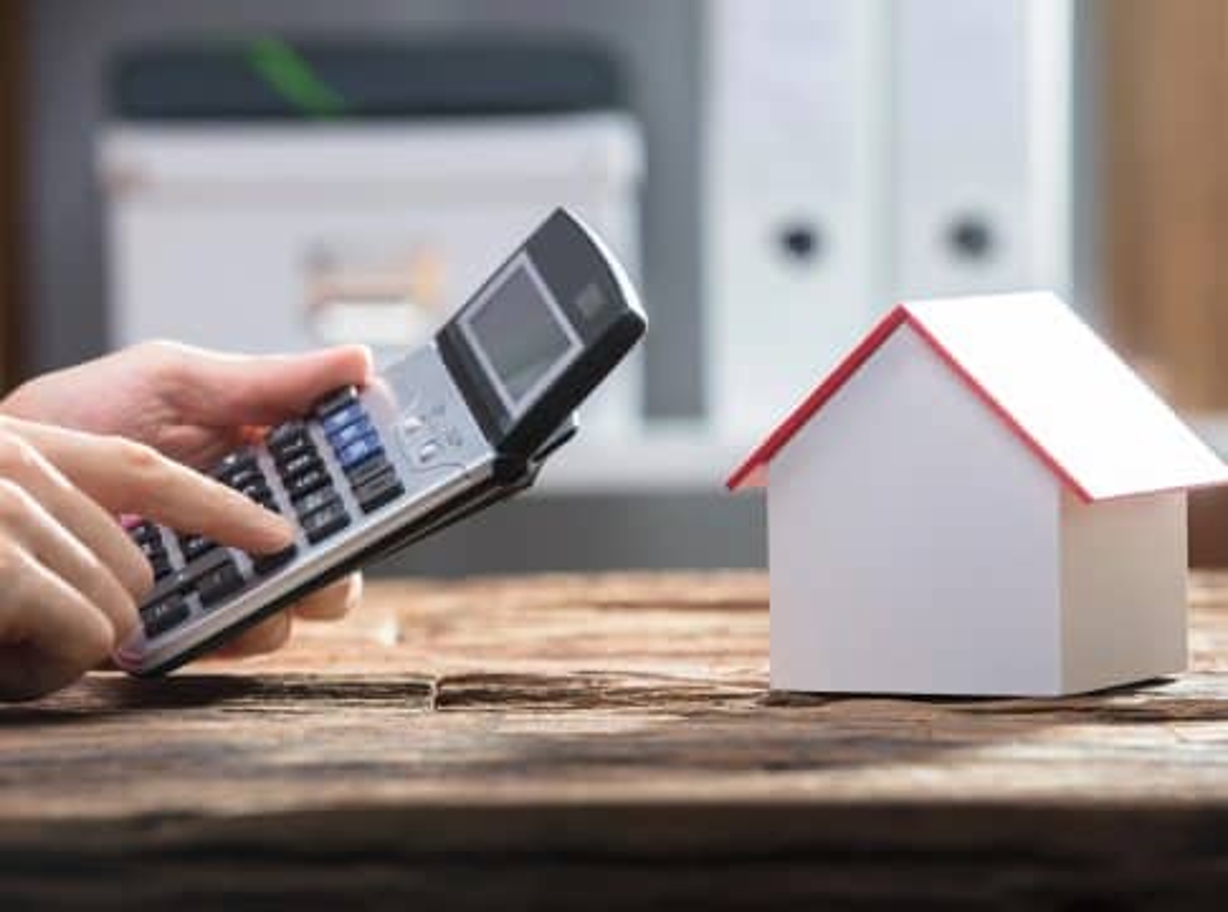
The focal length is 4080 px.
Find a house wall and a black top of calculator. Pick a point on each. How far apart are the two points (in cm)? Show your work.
House wall: at (912, 540), depth ≈ 107.2 cm
Black top of calculator: at (540, 335), depth ≈ 110.8 cm
Gap in the image plane ≈ 11.3 cm
Depth gap = 110.8 - 107.2 = 3.6 cm
Distance = √(gap in the image plane² + depth gap²) = √(11.3² + 3.6²) = 11.9 cm
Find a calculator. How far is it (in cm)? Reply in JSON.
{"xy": [403, 444], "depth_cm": 113.0}
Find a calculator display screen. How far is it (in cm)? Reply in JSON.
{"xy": [520, 335], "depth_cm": 112.3}
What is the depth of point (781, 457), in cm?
109.8
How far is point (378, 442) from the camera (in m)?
1.143
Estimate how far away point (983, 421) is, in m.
1.062
